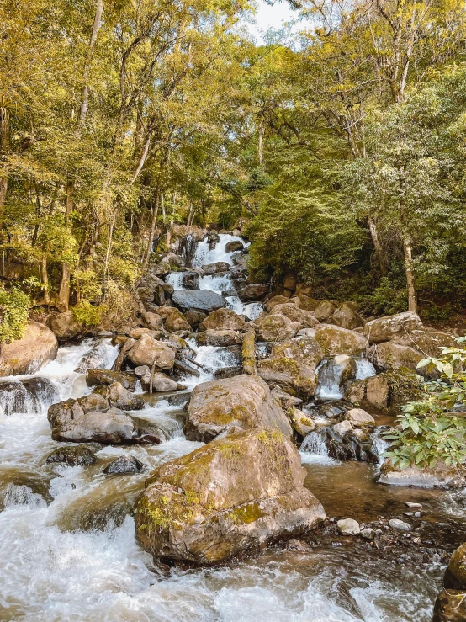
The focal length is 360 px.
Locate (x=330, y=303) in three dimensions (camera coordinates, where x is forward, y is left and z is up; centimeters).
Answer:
(1789, -479, 37)

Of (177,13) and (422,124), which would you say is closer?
(422,124)

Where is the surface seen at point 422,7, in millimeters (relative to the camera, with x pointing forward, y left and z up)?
(14367, -7503, 11978)

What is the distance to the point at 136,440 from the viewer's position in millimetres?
8336

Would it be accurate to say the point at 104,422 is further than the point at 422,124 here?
No

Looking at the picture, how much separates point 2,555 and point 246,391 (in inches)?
191

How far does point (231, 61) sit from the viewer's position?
21625 mm

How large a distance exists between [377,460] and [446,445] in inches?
217

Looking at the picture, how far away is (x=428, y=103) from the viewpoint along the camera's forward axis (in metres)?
12.4

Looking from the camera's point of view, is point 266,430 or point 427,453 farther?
point 266,430

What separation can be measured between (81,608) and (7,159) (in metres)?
10.4

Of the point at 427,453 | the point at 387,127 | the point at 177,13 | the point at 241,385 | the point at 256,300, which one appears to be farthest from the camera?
the point at 256,300

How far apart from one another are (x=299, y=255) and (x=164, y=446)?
47.7 feet

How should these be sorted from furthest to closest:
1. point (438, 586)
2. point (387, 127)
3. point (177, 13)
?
1. point (177, 13)
2. point (387, 127)
3. point (438, 586)

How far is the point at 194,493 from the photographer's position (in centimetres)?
471

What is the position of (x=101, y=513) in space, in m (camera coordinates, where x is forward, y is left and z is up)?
(5.51, 2.00, -3.07)

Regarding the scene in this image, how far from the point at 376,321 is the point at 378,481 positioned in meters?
8.12

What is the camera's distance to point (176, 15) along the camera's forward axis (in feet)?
49.5

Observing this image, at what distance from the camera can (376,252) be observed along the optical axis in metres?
17.8

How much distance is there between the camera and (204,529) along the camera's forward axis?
14.9ft

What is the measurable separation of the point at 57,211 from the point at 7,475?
1125 cm

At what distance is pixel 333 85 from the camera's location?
18.1 meters

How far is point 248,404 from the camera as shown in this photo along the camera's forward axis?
25.2 feet
